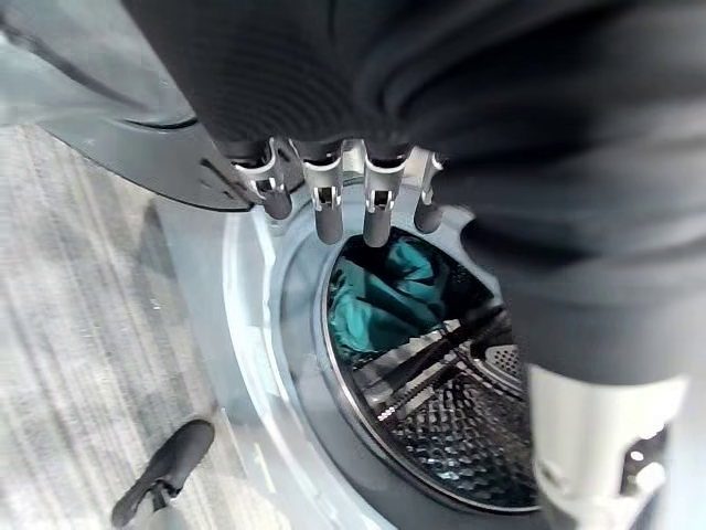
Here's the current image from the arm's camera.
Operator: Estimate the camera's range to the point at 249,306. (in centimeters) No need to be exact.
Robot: 42
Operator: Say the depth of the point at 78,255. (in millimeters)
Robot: 515
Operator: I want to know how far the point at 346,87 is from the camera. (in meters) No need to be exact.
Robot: 0.07
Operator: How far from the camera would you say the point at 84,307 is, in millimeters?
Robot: 518
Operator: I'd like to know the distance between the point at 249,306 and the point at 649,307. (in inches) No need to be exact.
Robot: 16
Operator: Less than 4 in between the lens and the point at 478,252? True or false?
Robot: True.
